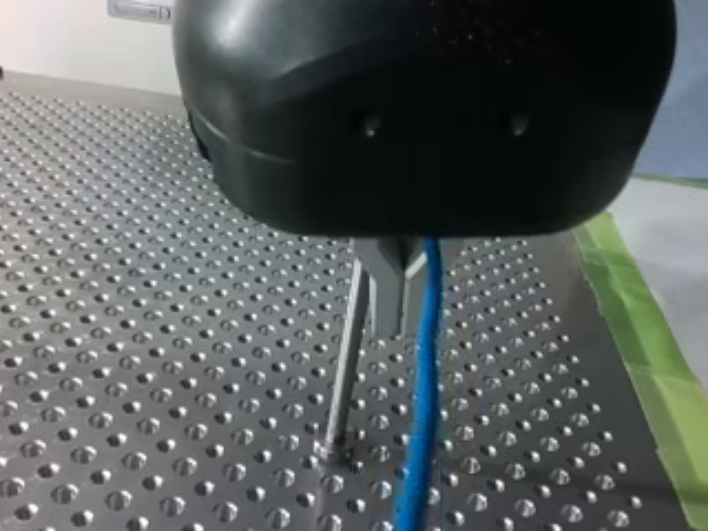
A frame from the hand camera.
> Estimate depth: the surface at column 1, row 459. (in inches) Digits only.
10
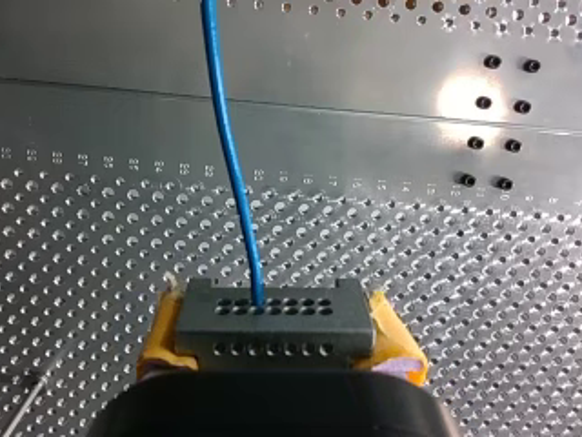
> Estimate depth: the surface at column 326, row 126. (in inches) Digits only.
17
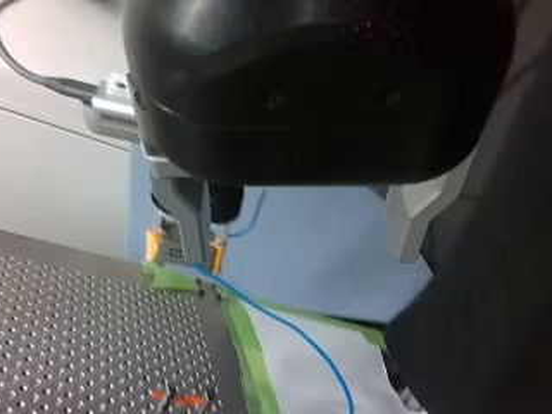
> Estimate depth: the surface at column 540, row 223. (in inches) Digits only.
29
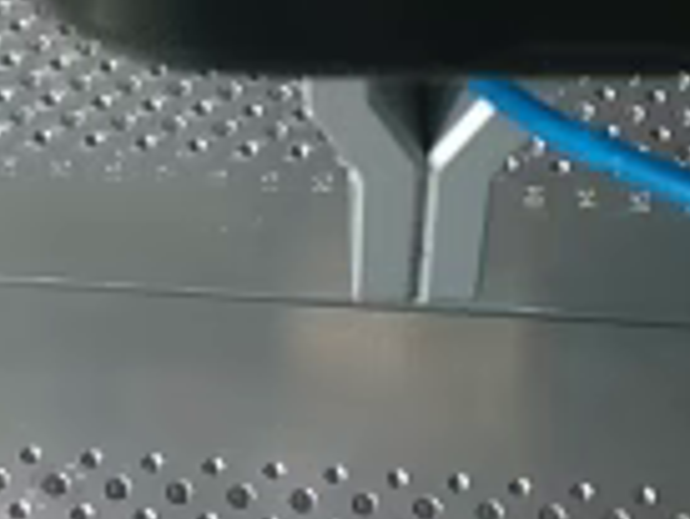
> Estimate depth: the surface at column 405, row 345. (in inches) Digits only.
21
